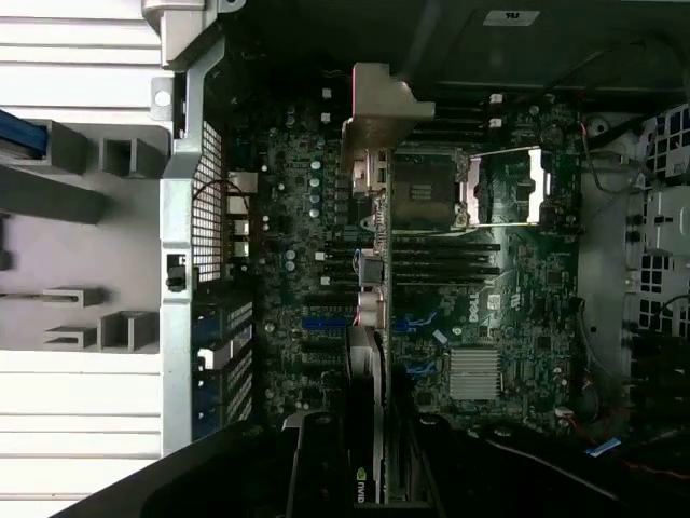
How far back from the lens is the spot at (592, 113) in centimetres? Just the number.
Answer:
38.5
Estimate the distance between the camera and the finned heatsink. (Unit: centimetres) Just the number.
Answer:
37.0
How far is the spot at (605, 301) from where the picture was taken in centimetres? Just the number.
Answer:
38.9
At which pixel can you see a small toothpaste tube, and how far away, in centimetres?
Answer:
Small toothpaste tube not found.
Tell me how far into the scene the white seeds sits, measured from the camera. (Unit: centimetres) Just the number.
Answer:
No white seeds in view.
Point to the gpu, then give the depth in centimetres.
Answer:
(367, 378), 14.0 centimetres
